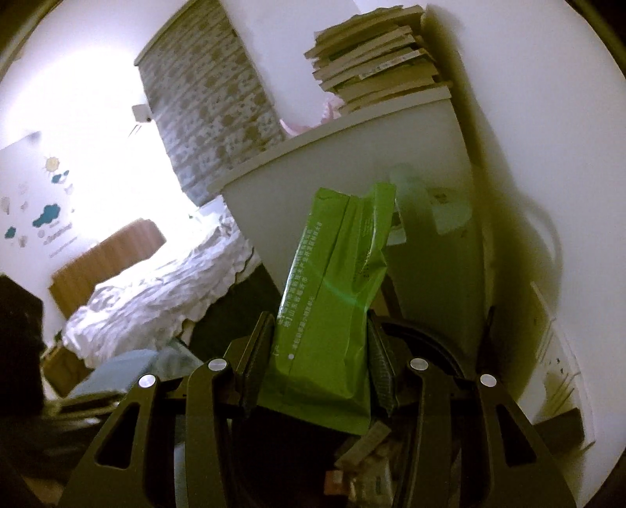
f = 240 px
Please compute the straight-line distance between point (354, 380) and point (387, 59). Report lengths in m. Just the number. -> 0.487
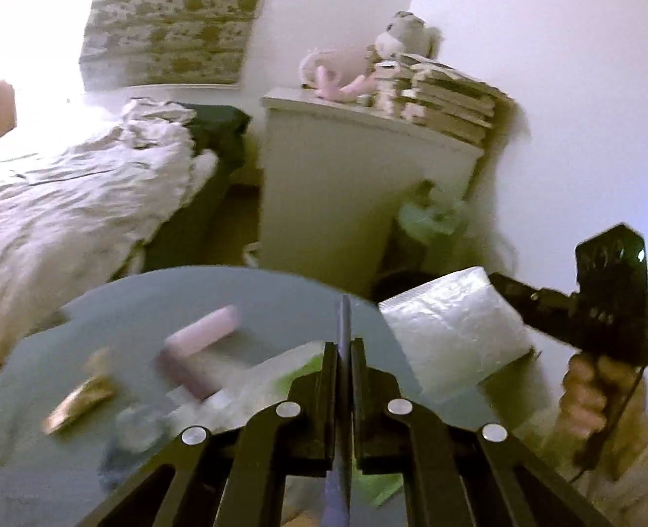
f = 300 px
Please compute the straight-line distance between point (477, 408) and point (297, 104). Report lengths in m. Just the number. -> 0.661
